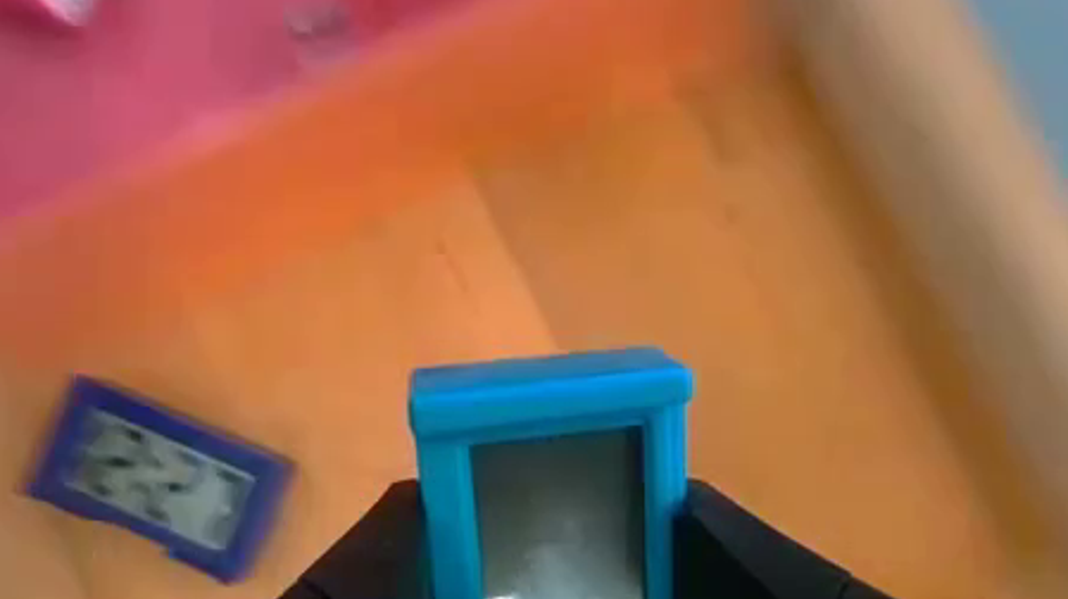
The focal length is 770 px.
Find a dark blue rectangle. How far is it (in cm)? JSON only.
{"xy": [160, 478], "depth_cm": 20.3}
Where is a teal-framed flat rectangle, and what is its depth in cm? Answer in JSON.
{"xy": [550, 574], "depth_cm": 10.1}
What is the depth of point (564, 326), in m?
0.22
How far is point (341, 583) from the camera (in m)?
0.07
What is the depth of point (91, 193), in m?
0.16
